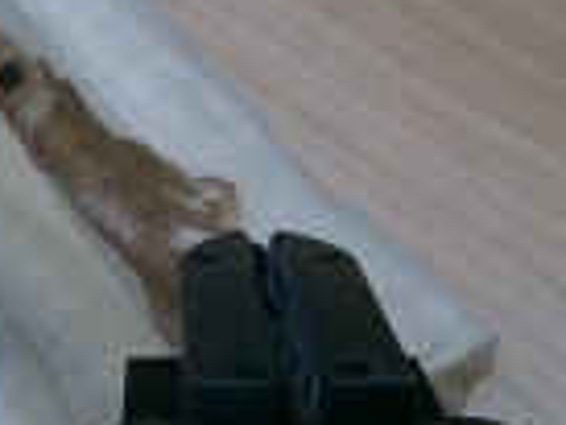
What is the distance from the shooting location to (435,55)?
0.697 feet

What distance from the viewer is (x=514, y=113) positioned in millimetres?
203

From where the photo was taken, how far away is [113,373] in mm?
161

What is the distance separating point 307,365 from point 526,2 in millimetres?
167

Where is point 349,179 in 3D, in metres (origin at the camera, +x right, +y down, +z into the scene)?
(0.013, -0.007, 0.192)

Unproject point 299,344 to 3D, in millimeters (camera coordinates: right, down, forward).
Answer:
(1, 12, 84)

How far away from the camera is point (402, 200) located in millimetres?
188

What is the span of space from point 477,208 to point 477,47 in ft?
0.152

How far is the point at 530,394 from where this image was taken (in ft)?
0.538

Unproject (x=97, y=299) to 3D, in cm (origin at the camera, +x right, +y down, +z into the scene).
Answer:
(-3.6, 1.7, 17.0)

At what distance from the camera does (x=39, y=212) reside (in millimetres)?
181

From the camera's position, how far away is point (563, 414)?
16.2cm

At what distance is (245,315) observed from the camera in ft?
0.285

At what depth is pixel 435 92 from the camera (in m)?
0.206

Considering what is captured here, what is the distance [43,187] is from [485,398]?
0.096m

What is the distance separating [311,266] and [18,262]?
9.7 cm
